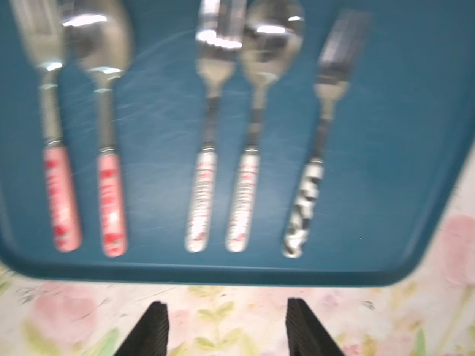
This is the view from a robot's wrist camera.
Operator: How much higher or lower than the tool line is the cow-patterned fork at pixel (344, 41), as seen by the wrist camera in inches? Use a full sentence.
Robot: In the tool frame, the up-or-down offset from the tool line to the cow-patterned fork at pixel (344, 41) is 3.3 inches up.
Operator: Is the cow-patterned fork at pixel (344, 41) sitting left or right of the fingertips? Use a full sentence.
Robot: Compared with the jaws, the cow-patterned fork at pixel (344, 41) is off to the right.
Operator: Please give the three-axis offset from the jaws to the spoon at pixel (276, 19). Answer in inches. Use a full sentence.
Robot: In gripper coordinates, the offset from the fingertips to the spoon at pixel (276, 19) is 1.2 inches right, 3.7 inches up and 4.8 inches forward.
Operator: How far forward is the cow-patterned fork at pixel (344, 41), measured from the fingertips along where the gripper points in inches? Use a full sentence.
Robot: The remaining forward travel before the fingers are even with the cow-patterned fork at pixel (344, 41) is 5.1 inches.
